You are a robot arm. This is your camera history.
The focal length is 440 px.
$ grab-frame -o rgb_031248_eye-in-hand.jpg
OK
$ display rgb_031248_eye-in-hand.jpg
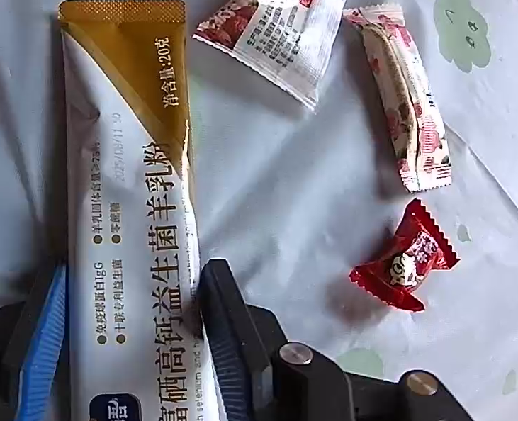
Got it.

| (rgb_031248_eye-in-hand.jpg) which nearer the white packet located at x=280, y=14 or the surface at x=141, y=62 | surface at x=141, y=62 |
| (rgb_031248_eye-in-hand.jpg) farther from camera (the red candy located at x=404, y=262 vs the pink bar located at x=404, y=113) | pink bar |
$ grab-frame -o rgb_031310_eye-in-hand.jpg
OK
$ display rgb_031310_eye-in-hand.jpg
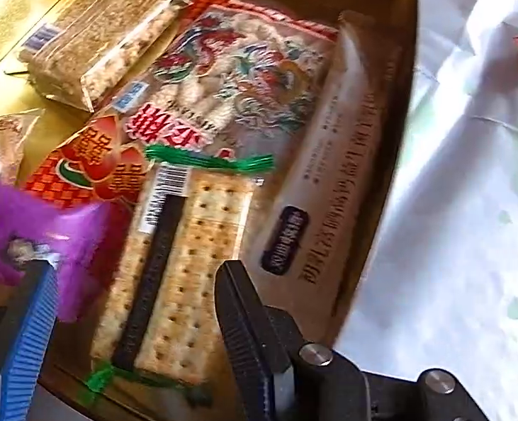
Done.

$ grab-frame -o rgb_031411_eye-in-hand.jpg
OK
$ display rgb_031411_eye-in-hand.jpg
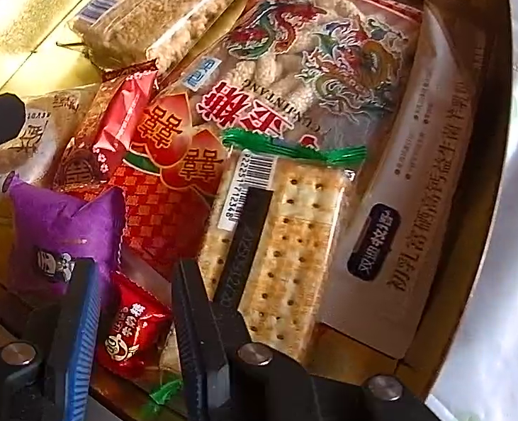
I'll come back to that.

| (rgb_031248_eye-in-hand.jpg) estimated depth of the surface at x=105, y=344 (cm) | 10.3 |
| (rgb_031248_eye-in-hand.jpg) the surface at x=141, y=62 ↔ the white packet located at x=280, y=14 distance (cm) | 5.5 |
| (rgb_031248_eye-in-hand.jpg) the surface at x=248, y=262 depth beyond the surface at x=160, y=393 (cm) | 2.9 |
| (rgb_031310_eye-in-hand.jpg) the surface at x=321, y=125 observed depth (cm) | 20.1 |
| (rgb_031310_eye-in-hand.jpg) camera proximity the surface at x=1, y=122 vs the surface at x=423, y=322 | surface at x=423, y=322 |
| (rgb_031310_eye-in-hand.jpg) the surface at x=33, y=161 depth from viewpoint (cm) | 22.3 |
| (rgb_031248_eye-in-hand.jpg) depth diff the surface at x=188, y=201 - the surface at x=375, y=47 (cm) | -4.8 |
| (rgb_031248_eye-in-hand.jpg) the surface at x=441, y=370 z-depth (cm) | 15.1 |
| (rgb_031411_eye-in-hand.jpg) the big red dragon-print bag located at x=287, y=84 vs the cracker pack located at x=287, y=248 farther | big red dragon-print bag |
